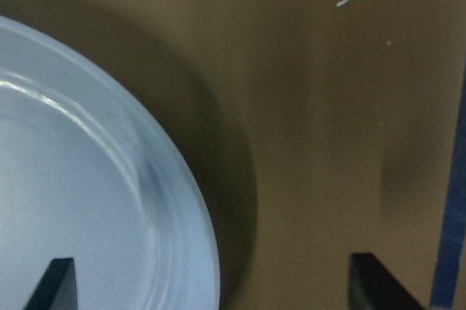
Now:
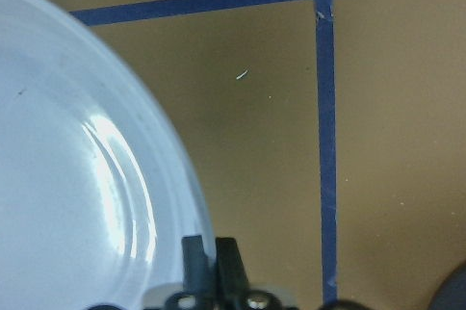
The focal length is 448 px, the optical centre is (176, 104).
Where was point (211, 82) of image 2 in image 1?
[291, 8]
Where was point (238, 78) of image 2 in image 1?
[339, 5]
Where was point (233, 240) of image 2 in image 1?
on the gripper
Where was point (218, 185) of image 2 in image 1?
[277, 195]
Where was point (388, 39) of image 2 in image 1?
out of view
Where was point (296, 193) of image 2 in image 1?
[405, 214]
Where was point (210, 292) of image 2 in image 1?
on the gripper
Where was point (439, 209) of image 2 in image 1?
out of view
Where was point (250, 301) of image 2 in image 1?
on the gripper
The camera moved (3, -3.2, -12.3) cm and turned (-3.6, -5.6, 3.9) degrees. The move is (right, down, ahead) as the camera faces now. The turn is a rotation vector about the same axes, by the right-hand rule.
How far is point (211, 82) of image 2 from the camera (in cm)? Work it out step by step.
Same point in image 1: (291, 8)
Lens distortion: small
Without the rotation = (291, 8) rotated by (3.6, 5.6, -3.9) degrees = (333, -35)
Shift in x = 333 - 211 = 122 px
Pixels from centre = 333 - 176 = 157 px
Depth = (focal length * move right - pixels from centre * move ahead) / shift = (448 * 3 - 157 * (-12.3)) / 122 = (1344 - (-1931.1)) / 122 = 3275.1 / 122 = 26.8 cm
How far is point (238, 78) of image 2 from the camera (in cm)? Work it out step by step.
Same point in image 1: (339, 5)
Lens distortion: small
Without the rotation = (339, 5) rotated by (3.6, 5.6, -3.9) degrees = (385, -43)
Shift in x = 385 - 238 = 147 px
Pixels from centre = 385 - 176 = 209 px
Depth = (focal length * move right - pixels from centre * move ahead) / shift = (448 * 3 - 209 * (-12.3)) / 147 = (1344 - (-2570.7)) / 147 = 3914.7 / 147 = 26.6 cm
